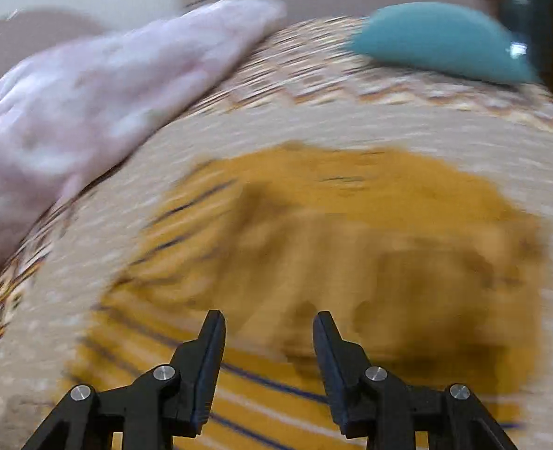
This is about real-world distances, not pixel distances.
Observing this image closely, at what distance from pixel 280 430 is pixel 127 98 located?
1.941ft

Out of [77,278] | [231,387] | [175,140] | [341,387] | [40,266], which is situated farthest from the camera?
[175,140]

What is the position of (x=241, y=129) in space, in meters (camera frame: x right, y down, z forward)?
(-0.057, -0.157, 0.451)

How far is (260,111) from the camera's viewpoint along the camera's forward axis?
19.02 inches

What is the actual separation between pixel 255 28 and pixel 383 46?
502 millimetres

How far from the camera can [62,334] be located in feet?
0.821

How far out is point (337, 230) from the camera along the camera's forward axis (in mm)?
245

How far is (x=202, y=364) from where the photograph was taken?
0.259ft

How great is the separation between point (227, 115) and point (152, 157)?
0.517 ft

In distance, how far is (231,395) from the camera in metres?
0.178

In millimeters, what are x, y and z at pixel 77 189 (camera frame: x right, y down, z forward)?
(-373, -72, 443)

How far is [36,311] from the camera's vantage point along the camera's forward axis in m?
0.282

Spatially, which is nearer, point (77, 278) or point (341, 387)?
point (341, 387)

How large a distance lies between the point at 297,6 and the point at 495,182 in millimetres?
1871

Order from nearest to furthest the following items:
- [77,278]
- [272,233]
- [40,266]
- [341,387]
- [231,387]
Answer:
[341,387], [231,387], [272,233], [77,278], [40,266]

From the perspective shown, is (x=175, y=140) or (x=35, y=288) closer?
(x=35, y=288)

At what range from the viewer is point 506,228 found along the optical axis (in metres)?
0.202

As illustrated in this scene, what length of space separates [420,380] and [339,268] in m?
0.101

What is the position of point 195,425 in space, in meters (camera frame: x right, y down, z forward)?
(-0.021, 0.052, 0.060)

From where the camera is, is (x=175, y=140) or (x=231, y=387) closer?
(x=231, y=387)

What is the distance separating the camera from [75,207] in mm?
439

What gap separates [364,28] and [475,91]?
27.5cm

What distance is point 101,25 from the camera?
1132 millimetres
